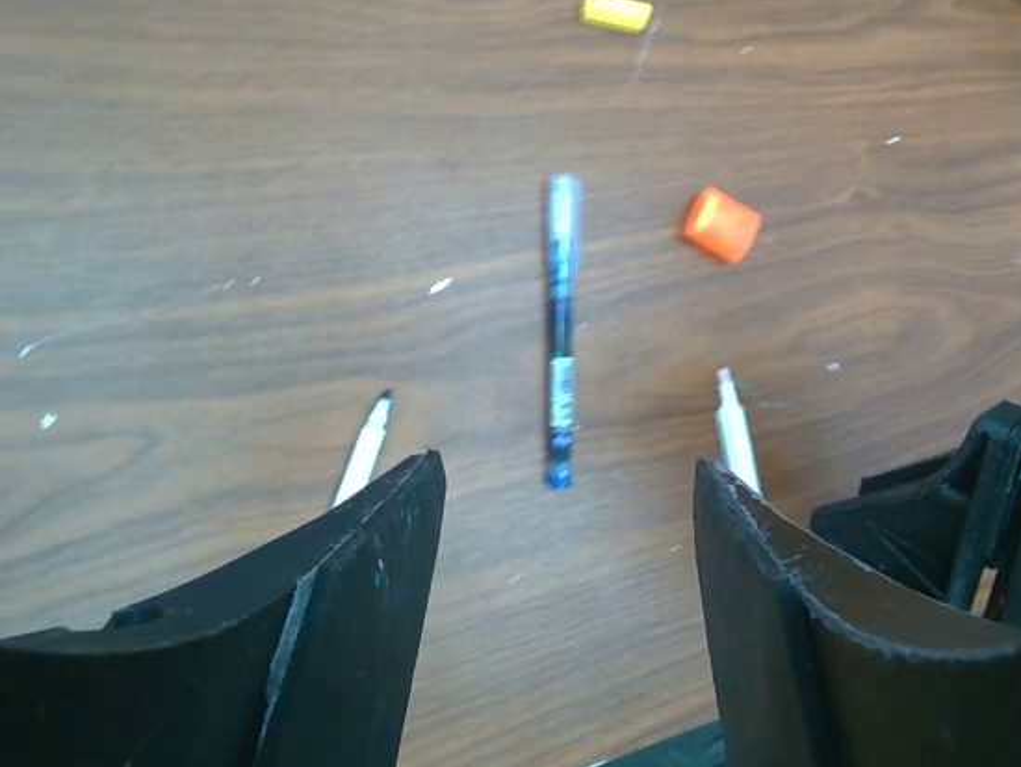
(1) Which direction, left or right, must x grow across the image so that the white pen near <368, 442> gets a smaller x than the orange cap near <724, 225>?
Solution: Right.
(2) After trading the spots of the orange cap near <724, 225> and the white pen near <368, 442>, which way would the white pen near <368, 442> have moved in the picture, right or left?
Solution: Right.
